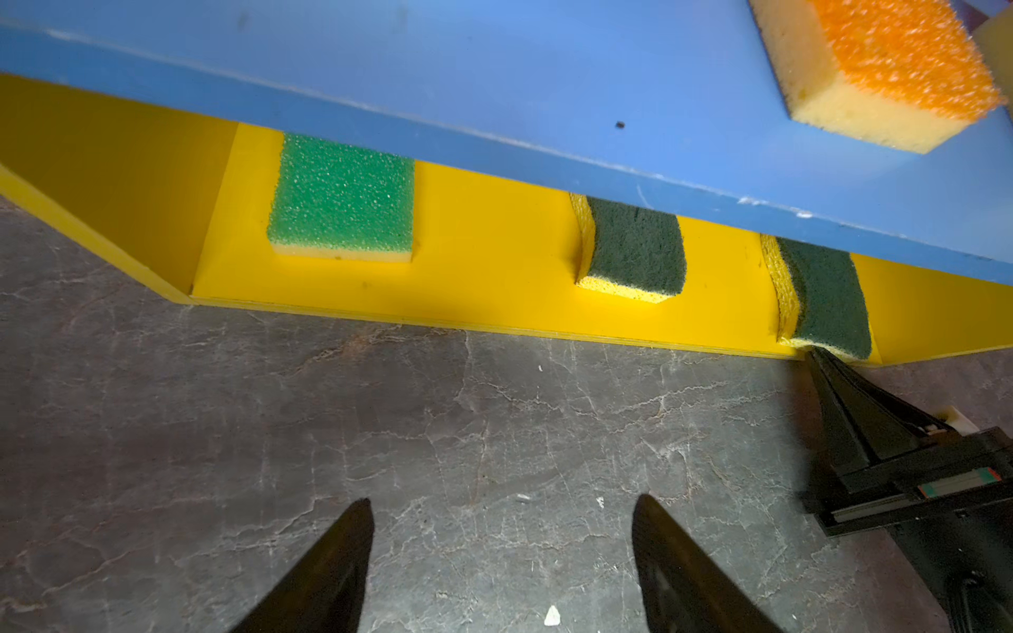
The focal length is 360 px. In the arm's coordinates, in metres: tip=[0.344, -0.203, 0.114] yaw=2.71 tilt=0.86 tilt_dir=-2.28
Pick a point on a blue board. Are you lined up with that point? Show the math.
Blue board: pixel (501, 88)
Spot straight below the gripper: (445, 485)
Gap right in the picture ≈ -0.012 m, after correcting for the viewing angle (in raw pixels, the point is right of the landing spot)
Gap up in the picture ≈ 0.091 m
Picture right, in the arm's axes = (cos(yaw), sin(yaw)) = (cos(2.71), sin(2.71)) = (-0.908, 0.418)
Picture up, in the arm's axes = (-sin(yaw), cos(yaw)) = (-0.418, -0.908)
Move = gap right × picture right + gap up × picture up = -0.012 × (-0.908, 0.418) + 0.091 × (-0.418, -0.908) = (-0.027, -0.088) m
Target = tip + move = (0.344, -0.203) + (-0.027, -0.088) = (0.317, -0.291) m
Length of the move = √((-0.027)² + (-0.088)²) = 0.092 m
Lined up (within 0.02 m)? 0.092 ≥ 0.02, so no
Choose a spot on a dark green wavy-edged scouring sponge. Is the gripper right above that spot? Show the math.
Dark green wavy-edged scouring sponge: pixel (821, 299)
Spot straight below the gripper: (445, 485)
Gap right in the picture ≈ 0.266 m
Gap up in the picture ≈ 0.111 m
Picture right, in the arm's axes = (cos(yaw), sin(yaw)) = (cos(2.71), sin(2.71)) = (-0.908, 0.418)
Picture up, in the arm's axes = (-sin(yaw), cos(yaw)) = (-0.418, -0.908)
Move = gap right × picture right + gap up × picture up = 0.266 × (-0.908, 0.418) + 0.111 × (-0.418, -0.908) = (-0.288, 0.010) m
Target = tip + move = (0.344, -0.203) + (-0.288, 0.010) = (0.056, -0.193) m
Length of the move = √((-0.288)² + 0.010²) = 0.288 m
Lined up (within 0.02 m)? 0.288 ≥ 0.02, so no
